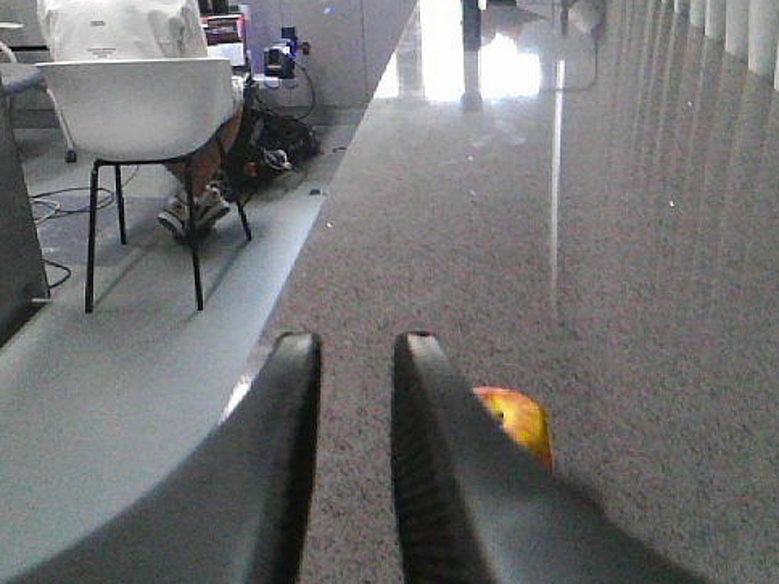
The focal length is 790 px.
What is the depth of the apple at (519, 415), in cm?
46.7
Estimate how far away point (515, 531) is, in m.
0.071
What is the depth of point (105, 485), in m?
1.764
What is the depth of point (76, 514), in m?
1.691
